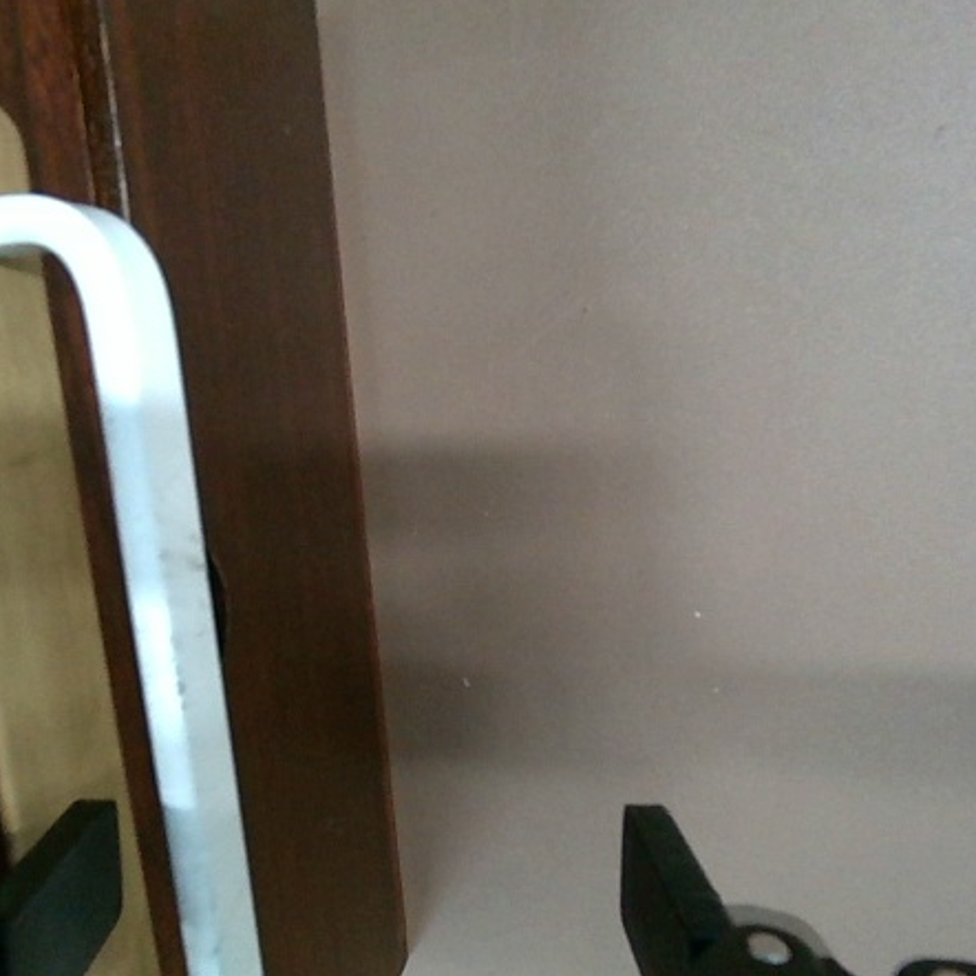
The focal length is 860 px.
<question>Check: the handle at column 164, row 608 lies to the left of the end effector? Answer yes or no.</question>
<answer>yes</answer>
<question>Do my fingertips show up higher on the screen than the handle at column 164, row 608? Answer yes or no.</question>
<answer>no</answer>
